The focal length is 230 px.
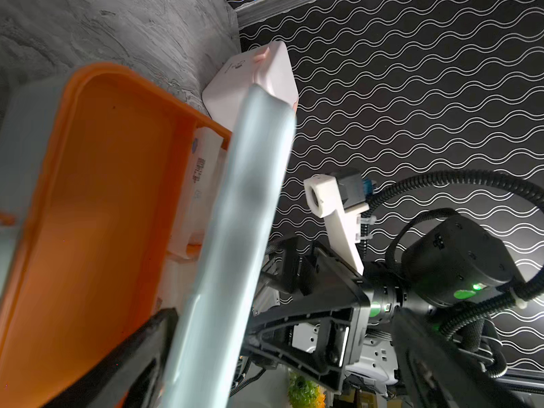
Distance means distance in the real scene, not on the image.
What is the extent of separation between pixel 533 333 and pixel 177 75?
0.957m

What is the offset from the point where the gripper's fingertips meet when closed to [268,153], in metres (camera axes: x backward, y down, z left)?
(-0.001, -0.067, 0.008)

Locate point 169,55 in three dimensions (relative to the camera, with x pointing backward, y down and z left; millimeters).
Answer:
(-406, -247, 180)

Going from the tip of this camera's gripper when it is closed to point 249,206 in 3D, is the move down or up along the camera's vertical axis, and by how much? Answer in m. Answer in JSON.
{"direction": "up", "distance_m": 0.045}

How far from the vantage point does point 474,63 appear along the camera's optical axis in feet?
1.626

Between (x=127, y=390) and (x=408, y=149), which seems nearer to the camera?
(x=127, y=390)

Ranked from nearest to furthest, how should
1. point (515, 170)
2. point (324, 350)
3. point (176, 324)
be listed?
point (176, 324) < point (324, 350) < point (515, 170)

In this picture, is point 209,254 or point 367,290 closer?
point 209,254

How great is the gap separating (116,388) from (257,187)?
7.2cm

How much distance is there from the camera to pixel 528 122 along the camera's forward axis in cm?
46.8

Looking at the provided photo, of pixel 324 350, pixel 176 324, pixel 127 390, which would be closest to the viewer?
pixel 127 390

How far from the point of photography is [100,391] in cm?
6.4

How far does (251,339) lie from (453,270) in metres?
0.177

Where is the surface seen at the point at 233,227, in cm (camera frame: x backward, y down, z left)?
(-9.7, 0.9, 1.6)

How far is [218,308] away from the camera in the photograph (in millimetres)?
97

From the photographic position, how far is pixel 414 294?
0.221m

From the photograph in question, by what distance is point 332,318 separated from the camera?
17.1 centimetres

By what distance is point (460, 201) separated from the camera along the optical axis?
54.2 centimetres

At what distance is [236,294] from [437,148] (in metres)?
0.645

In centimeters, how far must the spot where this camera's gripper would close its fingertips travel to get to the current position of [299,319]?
8.4

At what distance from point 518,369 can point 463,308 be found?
63.5 centimetres

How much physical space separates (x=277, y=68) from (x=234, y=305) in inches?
18.96

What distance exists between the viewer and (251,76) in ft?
1.399

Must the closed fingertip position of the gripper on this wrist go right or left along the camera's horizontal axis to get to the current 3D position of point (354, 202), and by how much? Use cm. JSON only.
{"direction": "right", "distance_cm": 7.3}

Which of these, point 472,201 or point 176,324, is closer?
point 176,324

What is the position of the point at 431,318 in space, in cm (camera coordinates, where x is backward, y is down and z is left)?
(-21.4, 10.3, -15.4)

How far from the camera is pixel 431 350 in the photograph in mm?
71
